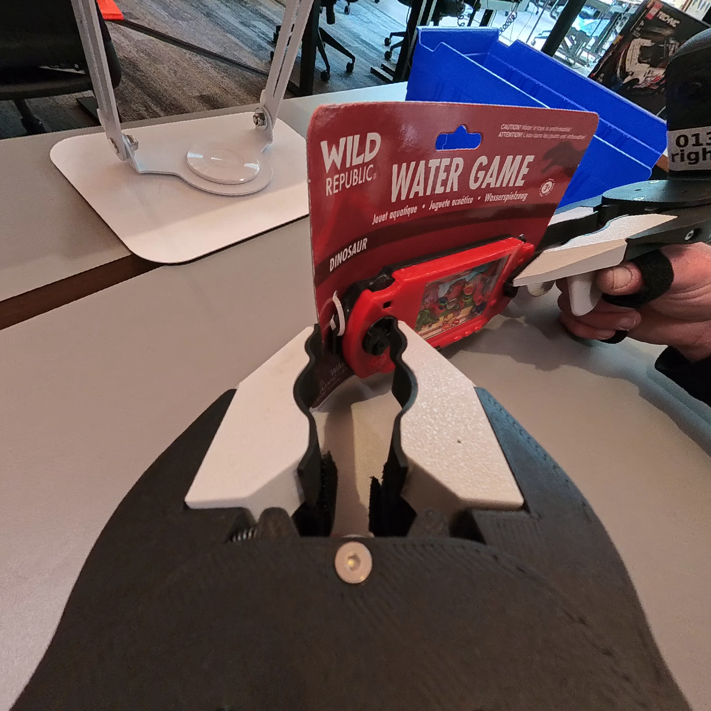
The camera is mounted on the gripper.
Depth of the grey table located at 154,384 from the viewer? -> About 17.5 cm
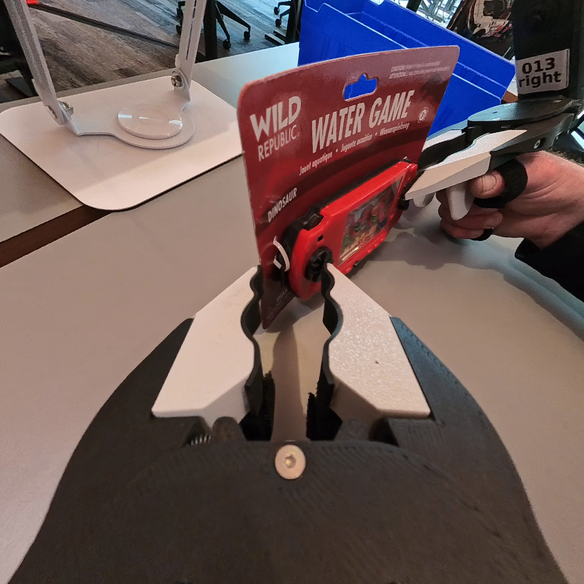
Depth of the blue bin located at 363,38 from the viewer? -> About 30.4 cm
